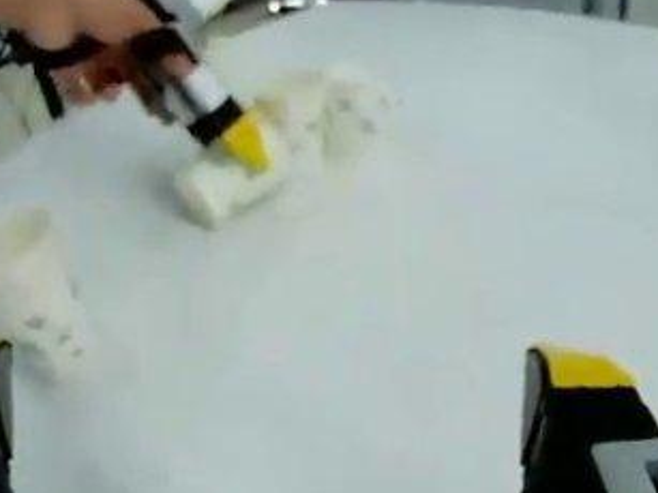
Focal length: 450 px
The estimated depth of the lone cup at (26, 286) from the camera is 0.202 meters.
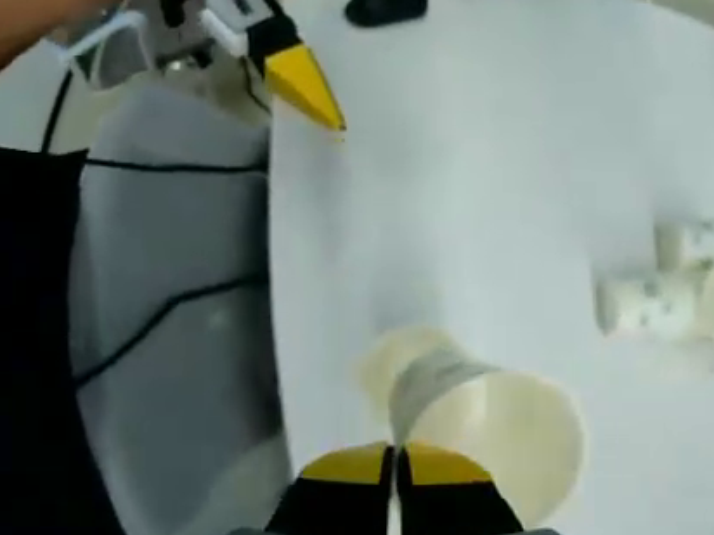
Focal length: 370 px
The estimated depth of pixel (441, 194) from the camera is 0.336 meters.
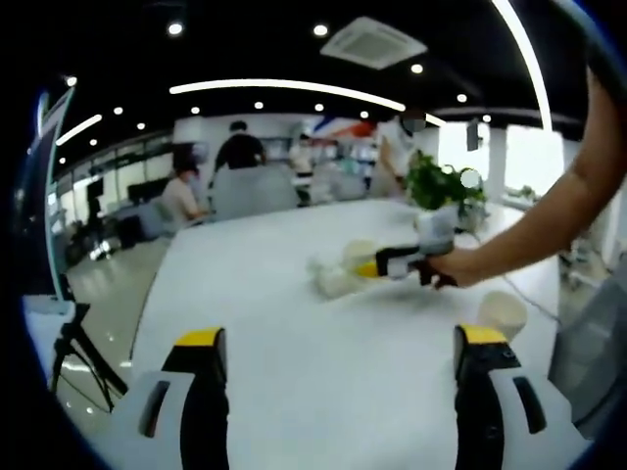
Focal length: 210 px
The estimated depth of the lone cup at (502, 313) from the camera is 0.186 meters.
